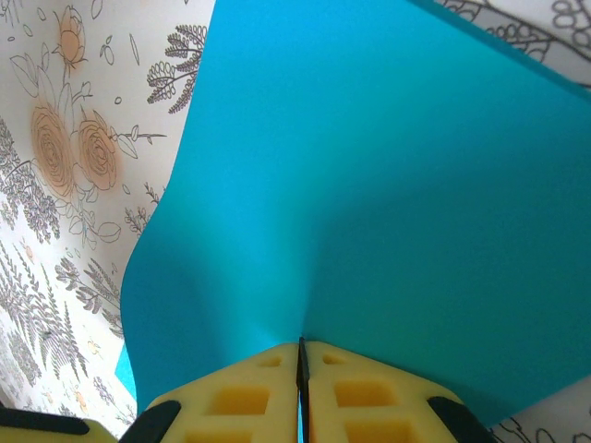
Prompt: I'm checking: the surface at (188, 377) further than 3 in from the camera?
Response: Yep.

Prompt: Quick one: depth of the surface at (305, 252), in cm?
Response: Approximately 8.3 cm.

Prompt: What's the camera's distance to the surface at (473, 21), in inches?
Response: Looks like 2.1 in.

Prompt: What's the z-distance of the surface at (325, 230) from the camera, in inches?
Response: 3.1 in or so.

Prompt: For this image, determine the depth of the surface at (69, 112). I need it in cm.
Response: Approximately 13.7 cm.

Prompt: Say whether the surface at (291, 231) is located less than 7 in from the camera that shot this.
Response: Yep.

